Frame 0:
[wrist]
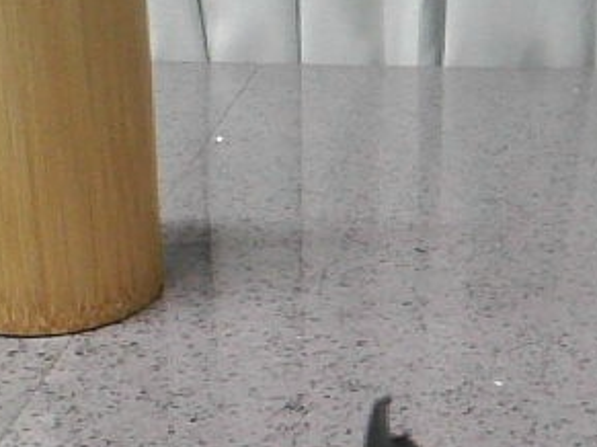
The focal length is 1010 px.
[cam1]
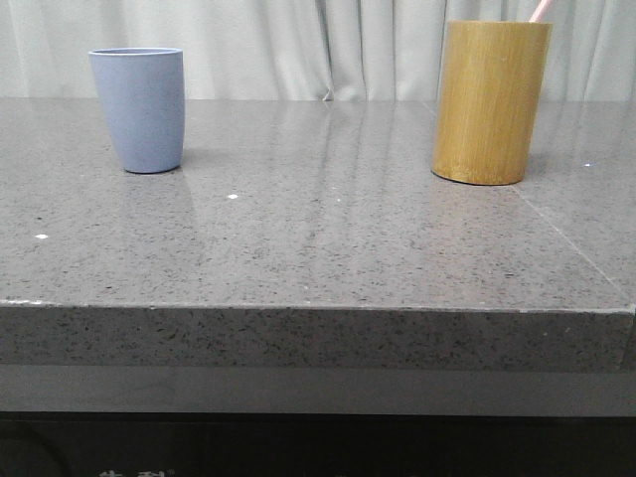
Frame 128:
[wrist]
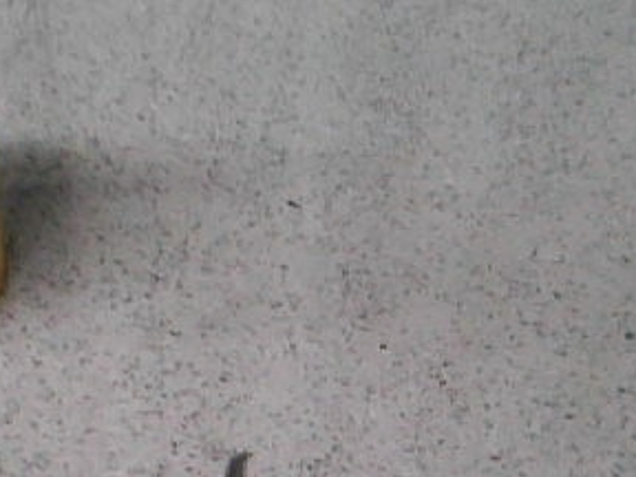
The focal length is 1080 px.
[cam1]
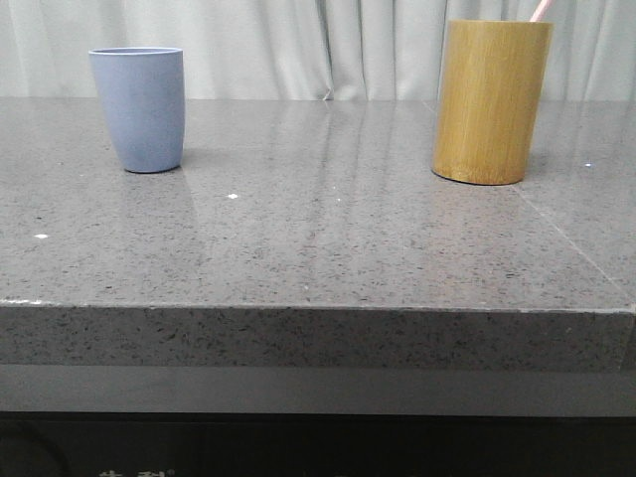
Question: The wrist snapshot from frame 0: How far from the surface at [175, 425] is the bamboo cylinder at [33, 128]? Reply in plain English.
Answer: approx 10.9 centimeters

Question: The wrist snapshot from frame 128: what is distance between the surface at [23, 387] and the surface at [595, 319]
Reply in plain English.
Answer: Just about 19.7 centimeters.

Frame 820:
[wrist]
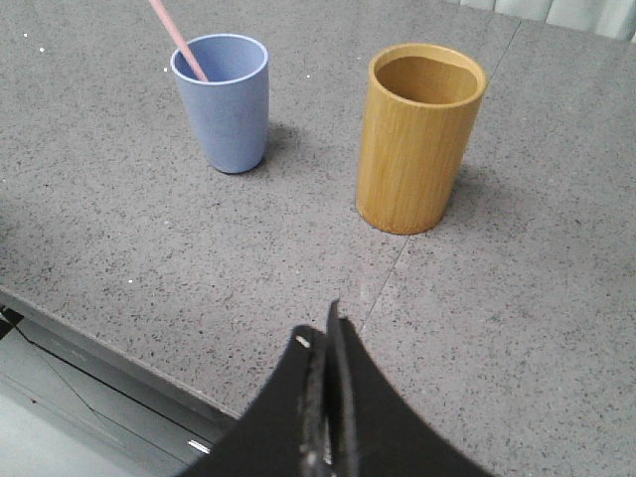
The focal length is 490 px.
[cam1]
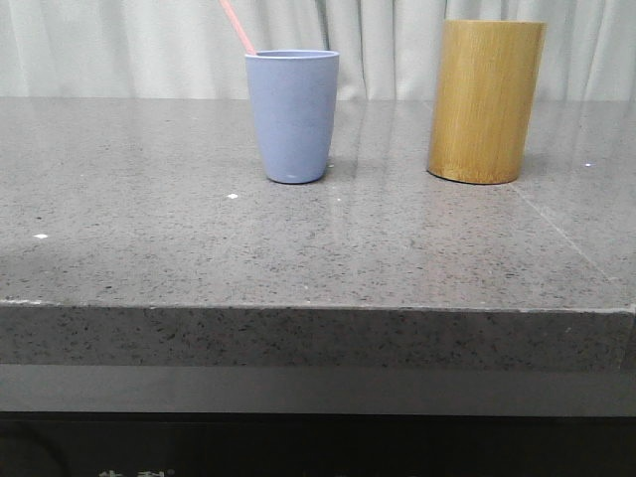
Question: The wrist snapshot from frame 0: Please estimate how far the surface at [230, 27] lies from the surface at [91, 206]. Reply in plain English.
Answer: Straight line: 44.4 centimeters.

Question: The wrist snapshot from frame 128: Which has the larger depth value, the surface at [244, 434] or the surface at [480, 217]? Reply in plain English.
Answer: The surface at [480, 217] lies farther out.

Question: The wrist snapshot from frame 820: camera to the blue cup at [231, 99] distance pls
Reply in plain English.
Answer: The depth is 39.0 centimeters.

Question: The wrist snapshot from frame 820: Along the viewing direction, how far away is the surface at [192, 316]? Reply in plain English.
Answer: Depth: 36.2 centimeters.

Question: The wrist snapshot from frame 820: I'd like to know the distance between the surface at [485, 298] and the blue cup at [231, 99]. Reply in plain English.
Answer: About 25.1 centimeters.

